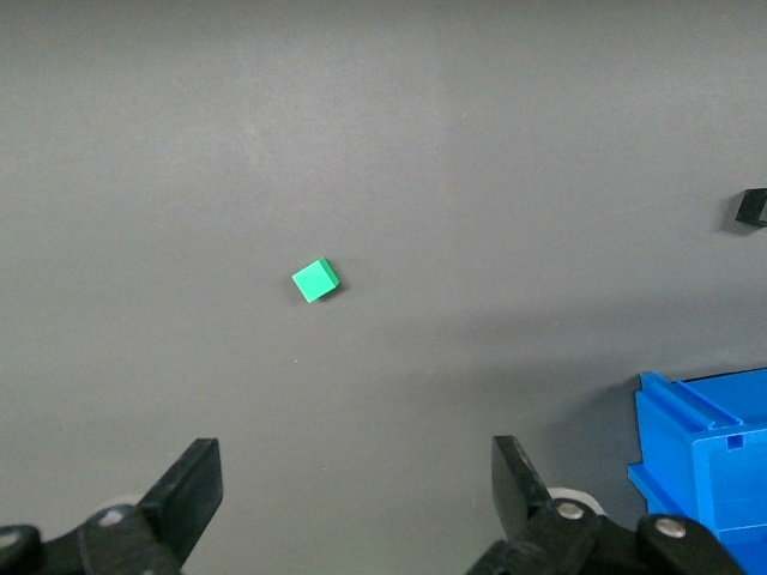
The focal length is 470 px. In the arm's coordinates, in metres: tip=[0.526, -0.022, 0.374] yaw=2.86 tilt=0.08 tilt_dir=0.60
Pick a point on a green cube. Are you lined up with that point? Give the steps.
Green cube: at (315, 280)
Where the gripper would land: (395, 297)
Gap right in the picture ≈ -0.086 m
Gap up in the picture ≈ 0.024 m
Picture right, in the arm's axes = (cos(yaw), sin(yaw)) = (cos(2.86), sin(2.86)) = (-0.961, 0.278)
Picture up, in the arm's axes = (-sin(yaw), cos(yaw)) = (-0.278, -0.961)
Move = gap right × picture right + gap up × picture up = -0.086 × (-0.961, 0.278) + 0.024 × (-0.278, -0.961) = (0.076, -0.047) m
New position = tip + move = (0.526, -0.022) + (0.076, -0.047) = (0.602, -0.069) m
Distance to move = √(0.076² + (-0.047)²) = 0.089 m
Lined up (within 0.02 m)? 0.089 ≥ 0.02, so no
